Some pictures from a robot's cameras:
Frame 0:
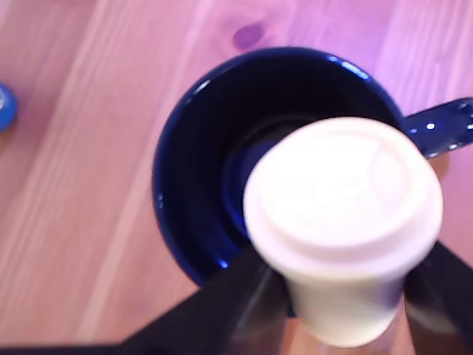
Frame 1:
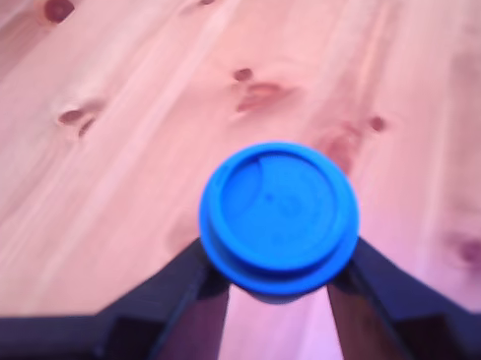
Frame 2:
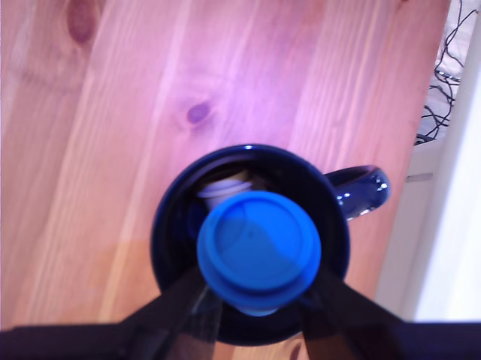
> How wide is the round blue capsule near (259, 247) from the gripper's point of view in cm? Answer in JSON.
{"result_cm": 3.6}
